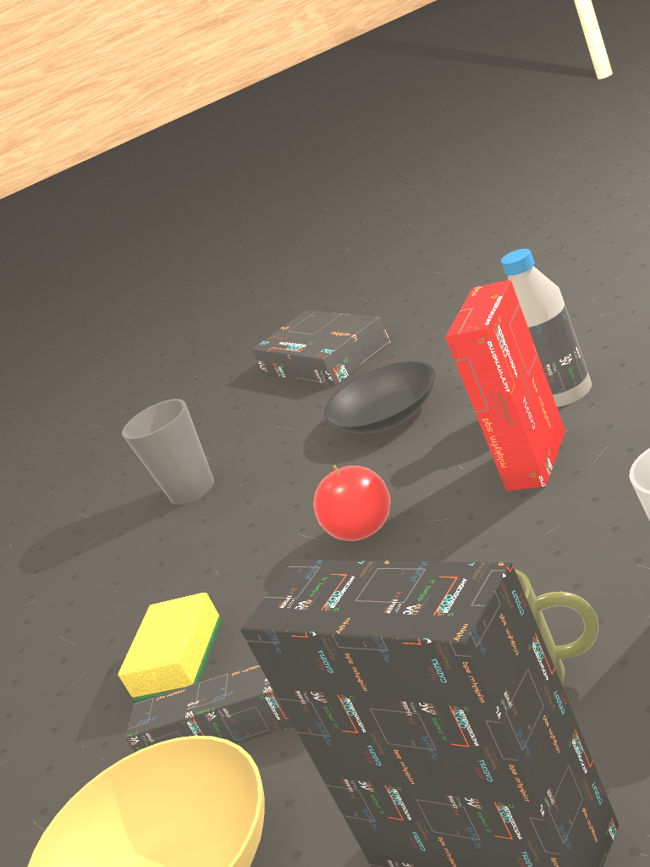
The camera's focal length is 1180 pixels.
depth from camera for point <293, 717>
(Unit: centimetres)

About 71.9 centimetres.

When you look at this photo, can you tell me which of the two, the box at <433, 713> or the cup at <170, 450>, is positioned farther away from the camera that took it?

The cup.

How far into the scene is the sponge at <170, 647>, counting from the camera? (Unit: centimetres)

About 103.7 centimetres.

